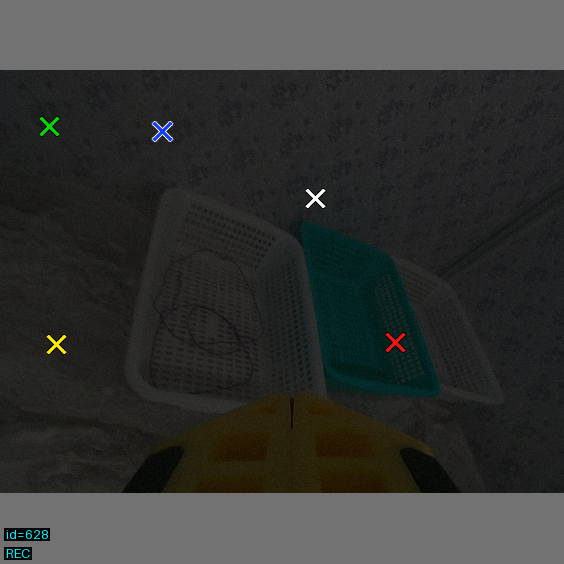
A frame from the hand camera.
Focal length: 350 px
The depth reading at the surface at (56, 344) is 420mm.
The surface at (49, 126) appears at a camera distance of 510mm.
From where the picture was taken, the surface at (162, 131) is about 543mm away.
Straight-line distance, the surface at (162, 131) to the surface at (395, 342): 585mm.
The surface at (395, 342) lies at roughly 720mm from the camera.
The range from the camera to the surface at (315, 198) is 698mm.
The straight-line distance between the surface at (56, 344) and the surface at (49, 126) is 329mm.
